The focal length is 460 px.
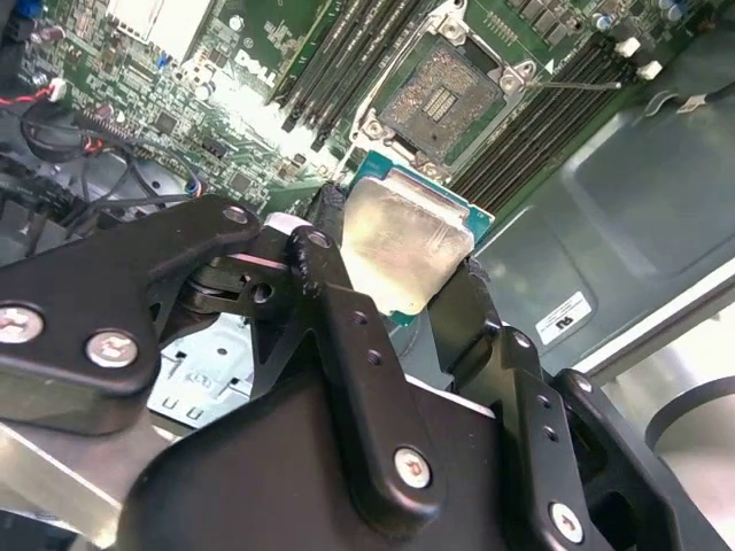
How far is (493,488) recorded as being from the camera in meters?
0.074

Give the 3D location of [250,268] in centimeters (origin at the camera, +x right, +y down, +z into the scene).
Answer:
(-2.6, -0.1, 10.2)

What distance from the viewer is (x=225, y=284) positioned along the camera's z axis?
10.2cm

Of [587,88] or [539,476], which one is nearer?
[539,476]

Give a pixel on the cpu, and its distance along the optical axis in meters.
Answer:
[402,243], 0.142 meters

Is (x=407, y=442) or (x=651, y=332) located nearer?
(x=407, y=442)

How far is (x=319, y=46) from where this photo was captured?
0.845ft

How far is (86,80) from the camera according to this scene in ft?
0.899

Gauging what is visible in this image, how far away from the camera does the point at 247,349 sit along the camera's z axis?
290mm

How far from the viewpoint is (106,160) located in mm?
313

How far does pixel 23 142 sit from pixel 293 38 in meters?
0.181

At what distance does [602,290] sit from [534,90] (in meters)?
0.130

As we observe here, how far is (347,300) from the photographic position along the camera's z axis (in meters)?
0.090

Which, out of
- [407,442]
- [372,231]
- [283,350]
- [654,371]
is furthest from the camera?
[654,371]

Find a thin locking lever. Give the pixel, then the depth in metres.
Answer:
(577, 84), 0.264 metres

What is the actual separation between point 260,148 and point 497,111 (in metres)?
0.152

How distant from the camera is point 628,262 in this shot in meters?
0.218

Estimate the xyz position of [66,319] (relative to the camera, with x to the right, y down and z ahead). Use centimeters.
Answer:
(-4.0, 0.6, 6.1)

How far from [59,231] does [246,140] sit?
120 mm
